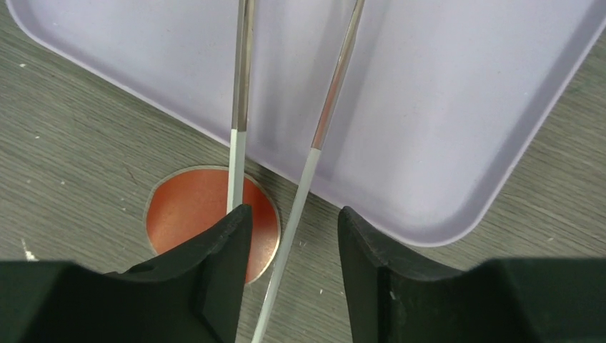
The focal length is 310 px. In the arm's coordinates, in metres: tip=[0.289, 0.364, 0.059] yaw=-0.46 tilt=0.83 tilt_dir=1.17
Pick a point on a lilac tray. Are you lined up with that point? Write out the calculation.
Lilac tray: pixel (464, 66)
Going straight down, the gripper lands at: (298, 202)
Error right in the image ≈ 0.096 m
Error up in the image ≈ 0.080 m
Image right, in the arm's axes = (cos(yaw), sin(yaw)) = (cos(-0.46), sin(-0.46)) = (0.896, -0.444)
Image up, in the arm's axes = (-sin(yaw), cos(yaw)) = (0.444, 0.896)
Move = error right × image right + error up × image up = 0.096 × (0.896, -0.444) + 0.080 × (0.444, 0.896) = (0.122, 0.029) m
Target = tip + move = (0.289, 0.364) + (0.122, 0.029) = (0.411, 0.393) m
Length of the move = √(0.122² + 0.029²) = 0.125 m
Lined up (within 0.02 m)? 0.125 ≥ 0.02, so no
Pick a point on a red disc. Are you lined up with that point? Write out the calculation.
Red disc: pixel (188, 203)
Going straight down, the gripper lands at: (298, 202)
Error right in the image ≈ -0.071 m
Error up in the image ≈ -0.003 m
Image right, in the arm's axes = (cos(yaw), sin(yaw)) = (cos(-0.46), sin(-0.46)) = (0.896, -0.444)
Image up, in the arm's axes = (-sin(yaw), cos(yaw)) = (0.444, 0.896)
Move = error right × image right + error up × image up = -0.071 × (0.896, -0.444) + (-0.003) × (0.444, 0.896) = (-0.065, 0.029) m
Target = tip + move = (0.289, 0.364) + (-0.065, 0.029) = (0.224, 0.393) m
Length of the move = √((-0.065)² + 0.029²) = 0.071 m
Lined up (within 0.02 m)? 0.071 ≥ 0.02, so no
